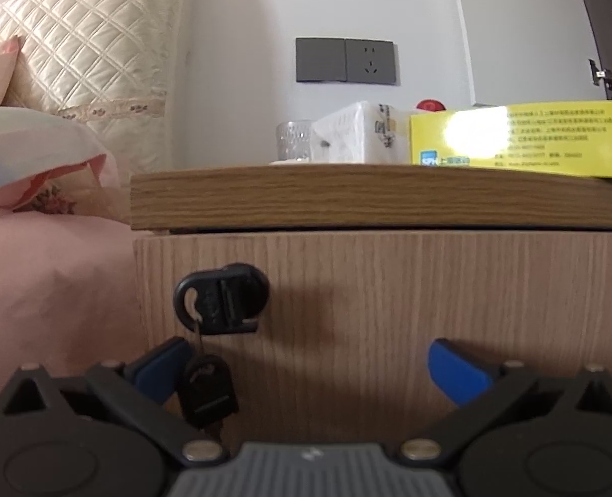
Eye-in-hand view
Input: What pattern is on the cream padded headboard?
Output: Quilted diamond pattern
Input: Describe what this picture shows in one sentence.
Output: A gripper with blue-tipped fingers faces a wooden cabinet beside a bed, with a glass, a white packet and a yellow box on top and a key hanging from its lock.
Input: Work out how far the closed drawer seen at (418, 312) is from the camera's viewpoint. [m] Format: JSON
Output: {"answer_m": 0.152}
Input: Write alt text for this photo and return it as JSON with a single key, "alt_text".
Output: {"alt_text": "A robot gripper in front of a wooden bedside cabinet with a key in its lock, next to a bed with pink bedding."}
